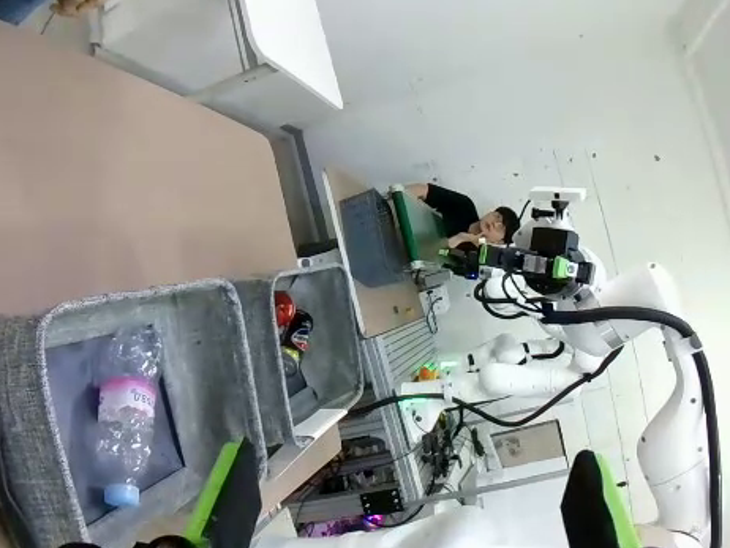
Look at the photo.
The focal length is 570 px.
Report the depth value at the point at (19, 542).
about 35.5 centimetres
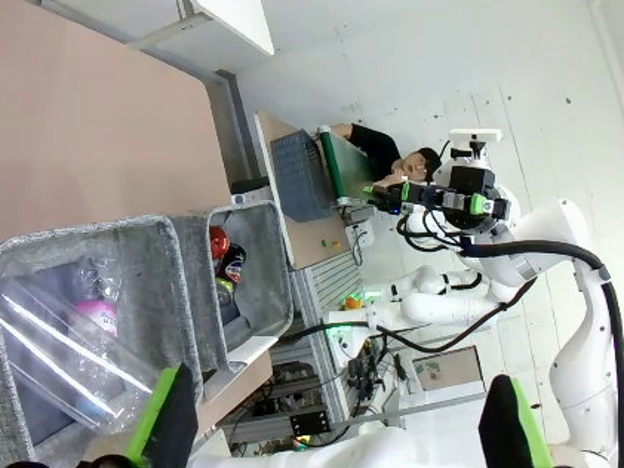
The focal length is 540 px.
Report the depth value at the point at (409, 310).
about 185.0 centimetres
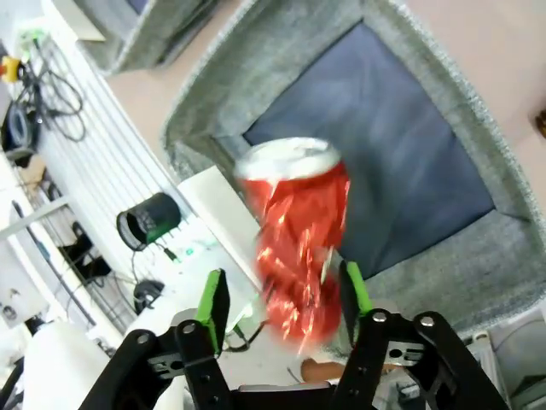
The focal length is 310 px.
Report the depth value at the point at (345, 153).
about 28.3 centimetres
